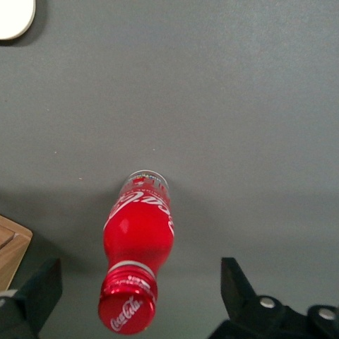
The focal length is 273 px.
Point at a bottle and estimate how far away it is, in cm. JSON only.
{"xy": [137, 243], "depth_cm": 16.6}
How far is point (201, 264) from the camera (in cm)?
32.4
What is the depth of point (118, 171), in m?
0.298
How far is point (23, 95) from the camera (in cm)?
28.0
